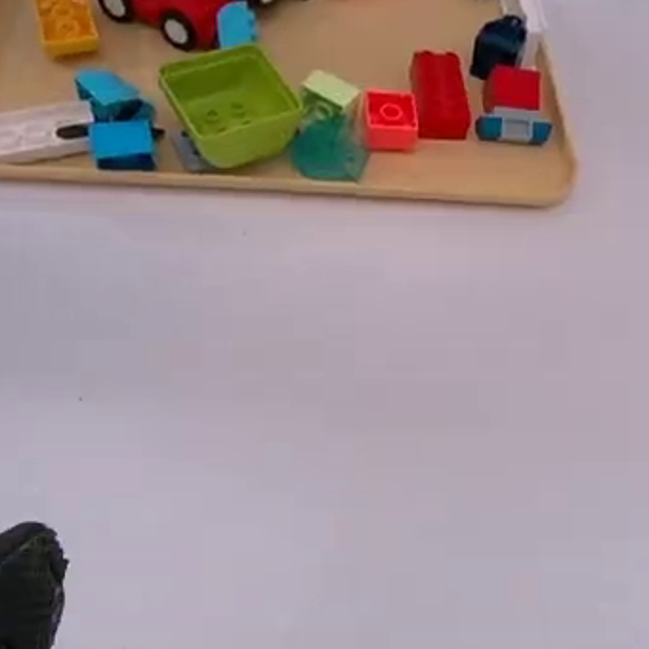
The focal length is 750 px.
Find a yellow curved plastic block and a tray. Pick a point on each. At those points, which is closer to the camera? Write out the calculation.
Yellow curved plastic block: at (62, 2), depth ≈ 47.3 cm
Tray: at (363, 39), depth ≈ 53.8 cm
Compare the depths: 47.3 < 53.8
Closer to the camera: yellow curved plastic block
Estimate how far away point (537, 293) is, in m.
0.438
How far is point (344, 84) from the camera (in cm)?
46.0
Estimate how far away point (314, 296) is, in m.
0.409
